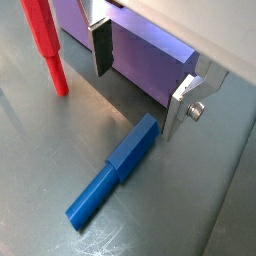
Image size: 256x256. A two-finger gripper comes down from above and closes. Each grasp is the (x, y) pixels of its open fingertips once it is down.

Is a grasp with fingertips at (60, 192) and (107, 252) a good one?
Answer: No

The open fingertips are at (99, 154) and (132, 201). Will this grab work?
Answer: Yes

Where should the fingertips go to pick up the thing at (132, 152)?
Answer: [[104, 153], [135, 191]]

